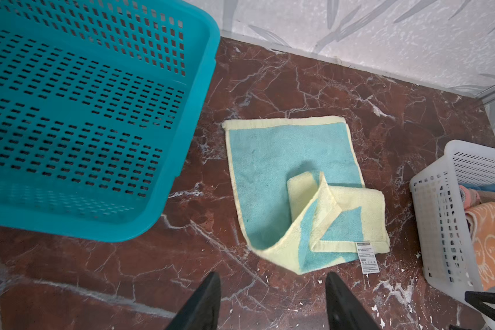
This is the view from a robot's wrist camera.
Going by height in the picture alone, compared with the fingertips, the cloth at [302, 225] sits higher.
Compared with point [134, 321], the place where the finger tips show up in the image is higher.
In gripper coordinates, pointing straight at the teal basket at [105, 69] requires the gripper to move up.
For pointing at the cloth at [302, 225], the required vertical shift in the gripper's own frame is down.
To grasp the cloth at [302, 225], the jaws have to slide right.
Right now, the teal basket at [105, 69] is 15 inches from the gripper tips.
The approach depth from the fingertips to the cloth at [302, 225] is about 6 inches.
